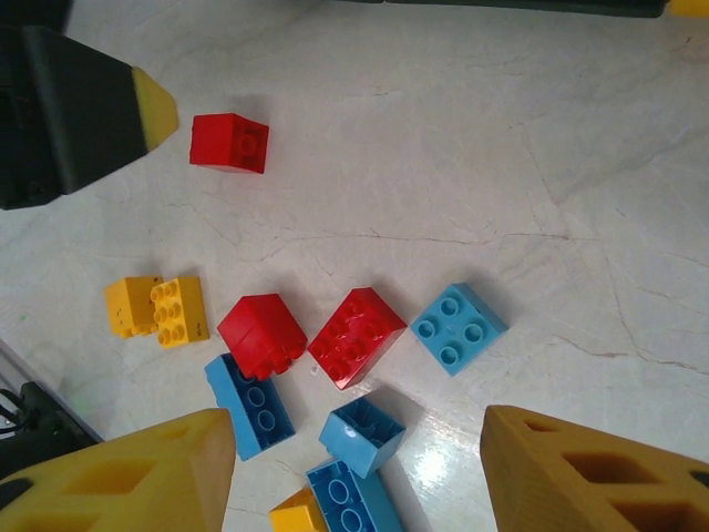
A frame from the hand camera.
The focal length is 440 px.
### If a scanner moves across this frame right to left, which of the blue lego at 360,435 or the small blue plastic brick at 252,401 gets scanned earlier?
the blue lego

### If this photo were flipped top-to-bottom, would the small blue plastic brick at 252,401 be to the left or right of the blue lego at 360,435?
left

